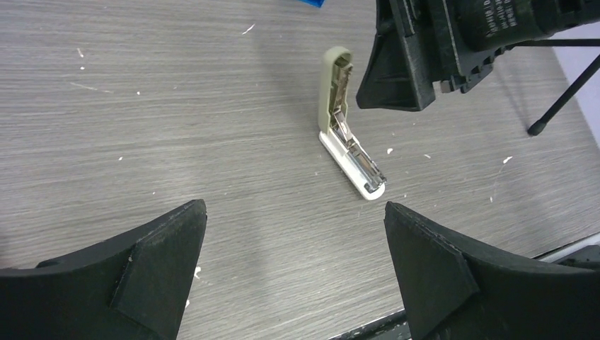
* **viewer distance to point (589, 246):** 496 mm
* **camera proximity point (533, 131) vs point (12, 231):** Point (12, 231)
* **camera proximity point (507, 280) vs point (113, 178):** Point (507, 280)
* **point (338, 42) depth (from camera):** 432 mm
* **point (194, 171) distance from viewpoint:** 311 mm
